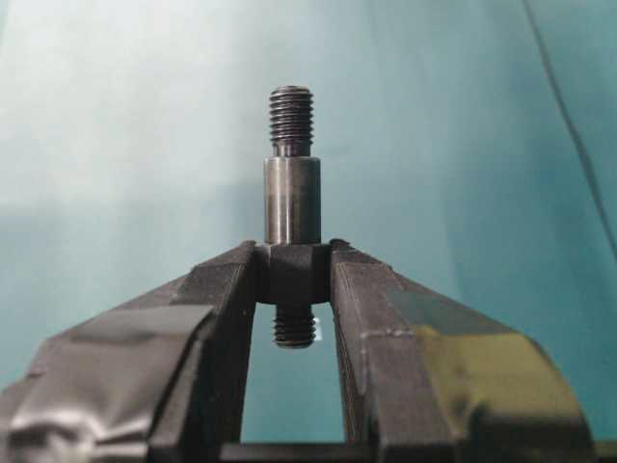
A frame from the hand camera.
Give me the depth of point (254, 398). I need it in centimeters. Just the number.
28.2
Tell me how far it is between point (72, 291) and point (524, 26). I need it in centimeters. Just the number.
28.8
how far is point (605, 384) from point (581, 314) in real life
I need it in centimeters. Just the number.
3.2
depth of point (72, 291)
I need it in centimeters. Just the number.
31.1
what depth is point (467, 190) at
I need it in centimeters. Just the number.
31.6
